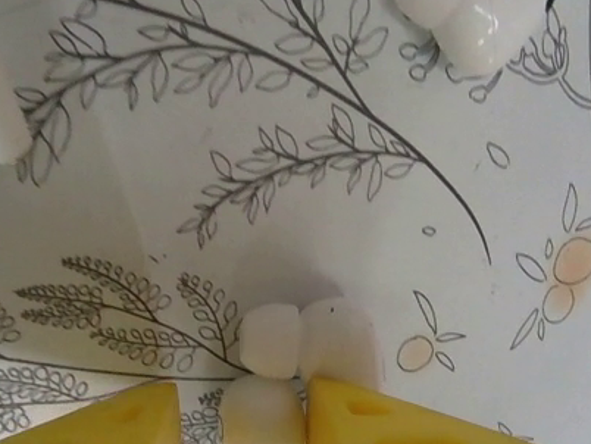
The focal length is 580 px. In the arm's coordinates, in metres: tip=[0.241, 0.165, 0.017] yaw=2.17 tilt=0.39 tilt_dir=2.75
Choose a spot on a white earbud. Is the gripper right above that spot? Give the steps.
White earbud: at (263, 435)
Where the gripper would land: (245, 410)
Gap right in the picture: about 0.002 m
Gap up in the picture: about -0.001 m
Picture right, in the arm's axes = (cos(yaw), sin(yaw)) = (cos(2.17), sin(2.17)) = (-0.564, 0.826)
Picture up, in the arm's axes = (-sin(yaw), cos(yaw)) = (-0.826, -0.564)
Move = gap right * picture right + gap up * picture up = 0.002 * (-0.564, 0.826) + (-0.001) * (-0.826, -0.564) = (0.000, 0.002) m
Target = tip + move = (0.241, 0.165) + (0.000, 0.002) = (0.241, 0.167) m
Distance to move = sqrt(0.000^2 + 0.002^2) = 0.002 m
Lined up (within 0.02 m)? 0.002 < 0.02, so yes
